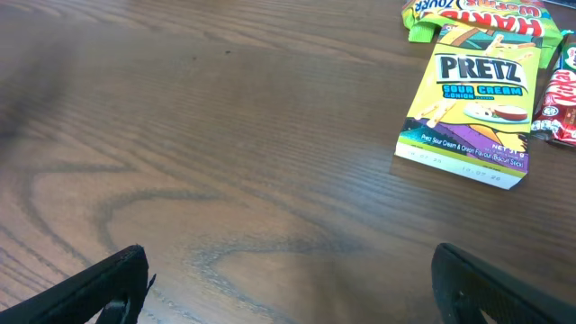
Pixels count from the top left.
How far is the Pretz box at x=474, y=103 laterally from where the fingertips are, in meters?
right by 0.134

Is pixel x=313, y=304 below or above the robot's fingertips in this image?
below

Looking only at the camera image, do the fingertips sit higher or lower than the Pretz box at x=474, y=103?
lower

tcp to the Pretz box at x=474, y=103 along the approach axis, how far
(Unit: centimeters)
13.3

